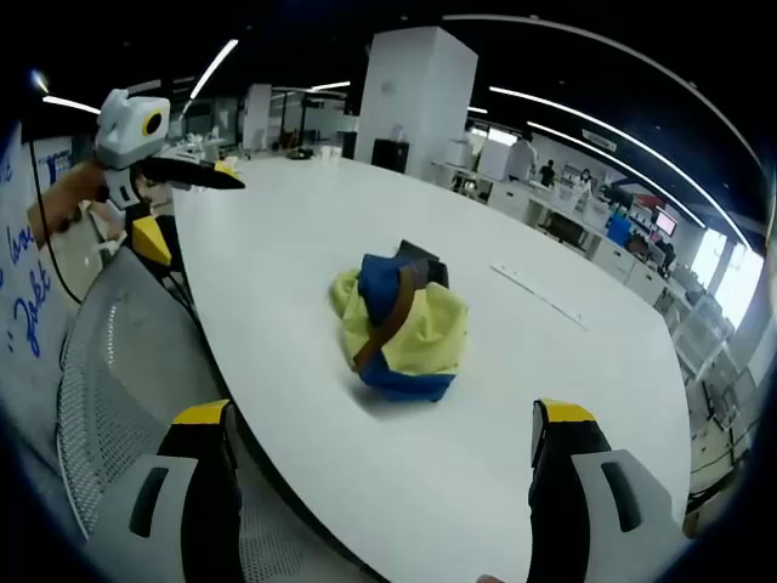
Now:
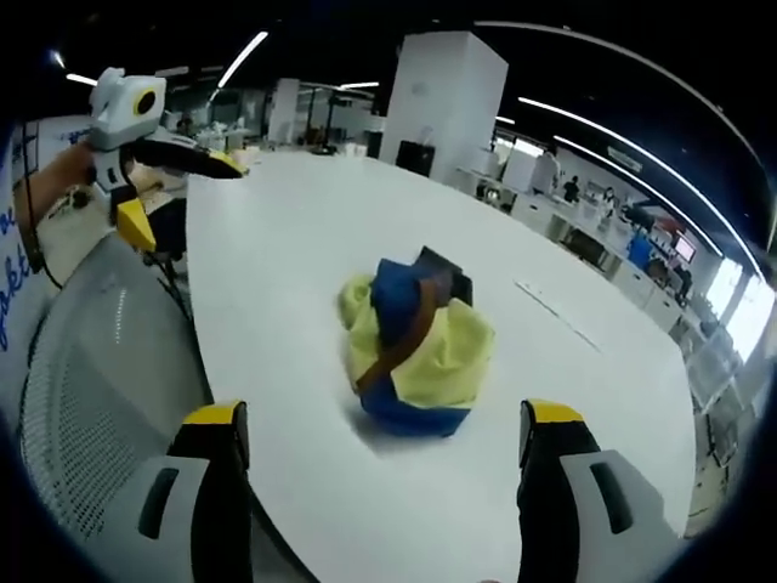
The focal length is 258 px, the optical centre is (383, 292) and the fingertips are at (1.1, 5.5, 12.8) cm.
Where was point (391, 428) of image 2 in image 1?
[386, 394]
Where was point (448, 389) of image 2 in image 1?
[433, 358]
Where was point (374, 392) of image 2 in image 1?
[370, 366]
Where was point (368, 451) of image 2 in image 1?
[368, 417]
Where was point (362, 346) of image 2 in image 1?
[354, 329]
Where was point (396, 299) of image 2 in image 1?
[380, 287]
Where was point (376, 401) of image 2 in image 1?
[372, 373]
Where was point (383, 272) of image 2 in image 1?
[367, 266]
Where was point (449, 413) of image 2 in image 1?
[436, 379]
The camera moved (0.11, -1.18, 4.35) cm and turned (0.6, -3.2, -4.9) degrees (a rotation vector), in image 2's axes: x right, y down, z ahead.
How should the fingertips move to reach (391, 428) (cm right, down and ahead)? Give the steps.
In image 1: (386, 394)
Lens distortion: too large to triangulate
Estimated depth ≈ 21.0 cm
Right of the camera ≈ 0.7 cm
Down from the camera ≈ 12.2 cm
Offset = (right, down, depth) − fingertips = (0.7, 12.2, 21.0) − (1.1, 5.5, 12.8) = (-0.4, 6.7, 8.2) cm
Between the fingers? no
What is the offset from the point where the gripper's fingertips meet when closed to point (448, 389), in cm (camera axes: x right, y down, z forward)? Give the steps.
In image 1: (433, 358)
Lens distortion: too large to triangulate
Estimated depth ≈ 22.8 cm
Right of the camera ≈ 6.2 cm
Down from the camera ≈ 9.2 cm
Offset = (right, down, depth) − fingertips = (6.2, 9.2, 22.8) − (1.1, 5.5, 12.8) = (5.1, 3.7, 10.0) cm
Between the fingers? no
